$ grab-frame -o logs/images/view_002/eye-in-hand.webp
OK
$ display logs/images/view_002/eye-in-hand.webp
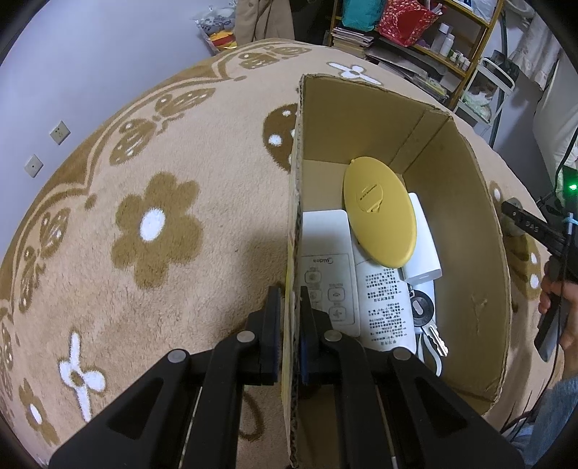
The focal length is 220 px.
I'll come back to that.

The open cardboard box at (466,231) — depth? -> The open cardboard box at (466,231) sits 138 millimeters from the camera.
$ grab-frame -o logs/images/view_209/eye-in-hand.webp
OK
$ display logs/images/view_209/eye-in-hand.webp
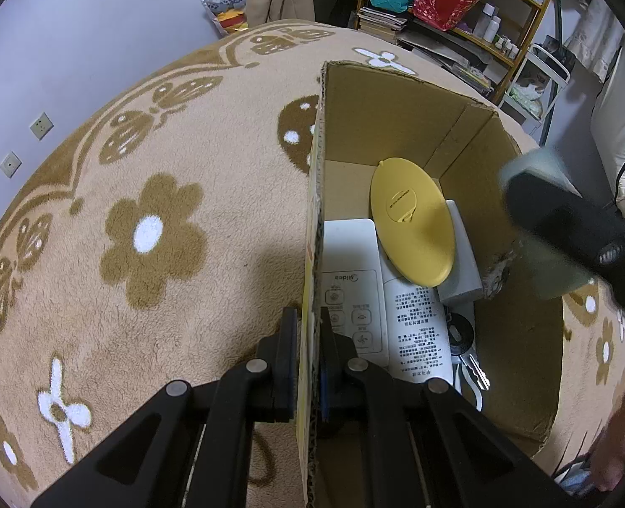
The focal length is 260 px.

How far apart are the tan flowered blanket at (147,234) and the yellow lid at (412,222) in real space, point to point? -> distance from the tan flowered blanket at (147,234) to the yellow lid at (412,222) is roughly 211 millimeters
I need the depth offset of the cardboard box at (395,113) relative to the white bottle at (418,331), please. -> The extra depth of the cardboard box at (395,113) over the white bottle at (418,331) is 28 millimeters.
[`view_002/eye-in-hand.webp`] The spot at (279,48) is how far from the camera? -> The camera's distance to the spot at (279,48) comes out to 389 millimeters.
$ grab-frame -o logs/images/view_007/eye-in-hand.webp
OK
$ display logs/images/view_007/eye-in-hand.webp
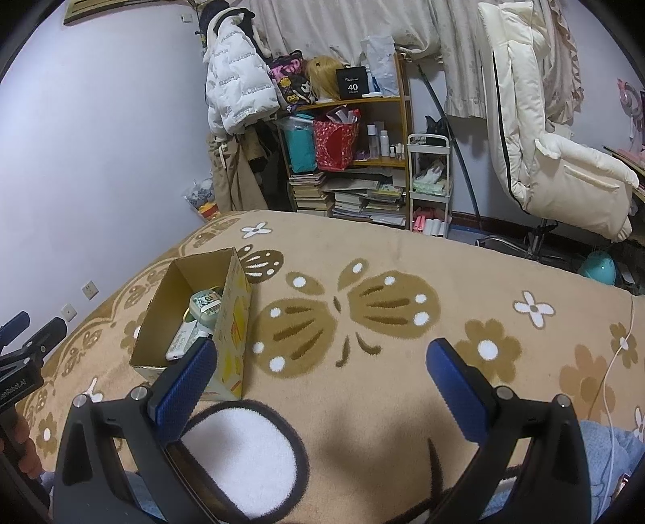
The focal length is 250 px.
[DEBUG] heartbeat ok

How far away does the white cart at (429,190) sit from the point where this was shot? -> The white cart at (429,190) sits 1036 millimeters from the camera.
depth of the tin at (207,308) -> From where the picture was taken, the tin at (207,308) is about 336 millimeters away.
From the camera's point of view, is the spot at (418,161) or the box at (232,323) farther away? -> Measured from the camera, the farther of the box at (232,323) and the spot at (418,161) is the spot at (418,161).
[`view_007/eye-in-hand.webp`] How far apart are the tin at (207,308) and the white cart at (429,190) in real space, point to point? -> The actual distance between the tin at (207,308) and the white cart at (429,190) is close to 1057 millimeters.
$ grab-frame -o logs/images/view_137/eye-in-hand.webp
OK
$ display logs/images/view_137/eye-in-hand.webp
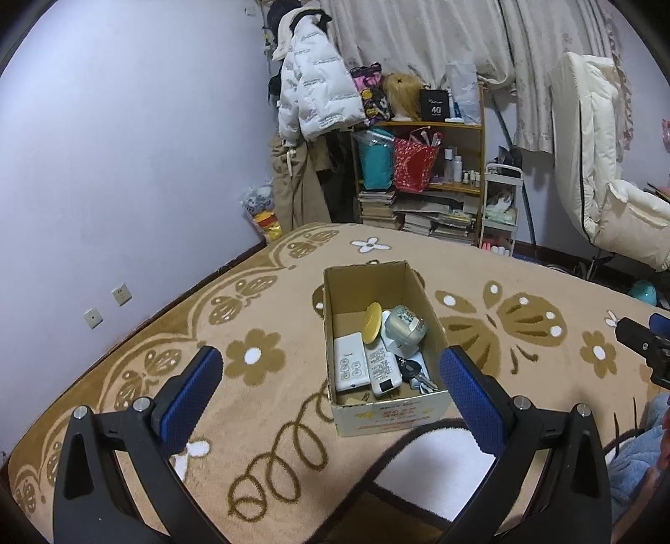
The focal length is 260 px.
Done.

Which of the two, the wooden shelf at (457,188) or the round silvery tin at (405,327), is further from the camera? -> Of the wooden shelf at (457,188) and the round silvery tin at (405,327), the more distant from the viewpoint is the wooden shelf.
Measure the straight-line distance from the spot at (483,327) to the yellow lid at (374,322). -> A string stretched from the spot at (483,327) to the yellow lid at (374,322) would measure 227 millimeters.
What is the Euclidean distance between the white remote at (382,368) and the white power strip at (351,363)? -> Measured point to point, the white remote at (382,368) and the white power strip at (351,363) are 53 millimeters apart.
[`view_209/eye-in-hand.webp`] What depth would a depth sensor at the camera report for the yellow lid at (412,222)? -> The yellow lid at (412,222) appears at a camera distance of 155 millimeters.
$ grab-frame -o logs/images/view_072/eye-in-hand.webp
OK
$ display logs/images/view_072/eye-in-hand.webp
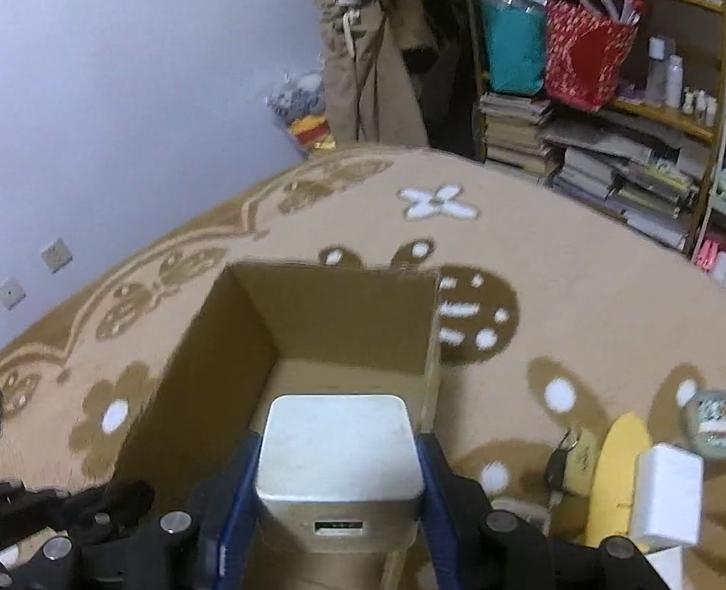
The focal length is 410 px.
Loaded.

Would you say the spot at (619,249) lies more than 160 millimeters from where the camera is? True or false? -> True
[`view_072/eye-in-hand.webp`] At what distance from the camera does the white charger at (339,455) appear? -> Measured from the camera, the white charger at (339,455) is 102 millimeters away.
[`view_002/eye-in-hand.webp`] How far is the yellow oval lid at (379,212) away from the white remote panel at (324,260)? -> The 3D distance between the yellow oval lid at (379,212) and the white remote panel at (324,260) comes to 55 millimeters.
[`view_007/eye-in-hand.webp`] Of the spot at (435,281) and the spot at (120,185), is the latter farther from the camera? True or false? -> True
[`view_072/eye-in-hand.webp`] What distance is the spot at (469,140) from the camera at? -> The distance from the camera to the spot at (469,140) is 1224 millimeters.
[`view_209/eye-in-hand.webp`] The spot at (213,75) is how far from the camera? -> In camera coordinates, the spot at (213,75) has a depth of 291 millimeters.
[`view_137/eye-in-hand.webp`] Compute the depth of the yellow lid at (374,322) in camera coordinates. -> From where the picture was taken, the yellow lid at (374,322) is about 366 millimeters away.
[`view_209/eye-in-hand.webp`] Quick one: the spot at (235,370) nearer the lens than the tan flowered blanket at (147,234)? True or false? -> True
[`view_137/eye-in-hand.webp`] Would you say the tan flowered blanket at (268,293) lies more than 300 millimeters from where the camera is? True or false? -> True
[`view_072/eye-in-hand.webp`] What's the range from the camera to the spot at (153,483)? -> Measured from the camera, the spot at (153,483) is 199 millimeters away.
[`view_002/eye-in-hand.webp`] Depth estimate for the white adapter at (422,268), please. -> The camera's distance to the white adapter at (422,268) comes out to 134 millimeters.
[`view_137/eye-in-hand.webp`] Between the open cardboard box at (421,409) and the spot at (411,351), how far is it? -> The vector from the spot at (411,351) to the open cardboard box at (421,409) has a length of 108 millimeters.
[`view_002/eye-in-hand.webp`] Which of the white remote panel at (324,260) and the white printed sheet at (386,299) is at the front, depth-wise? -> Comparing how far the white remote panel at (324,260) and the white printed sheet at (386,299) are from the camera, the nearer is the white printed sheet.
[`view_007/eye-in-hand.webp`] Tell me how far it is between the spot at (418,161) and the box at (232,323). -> The actual distance between the spot at (418,161) and the box at (232,323) is close to 1168 millimeters.
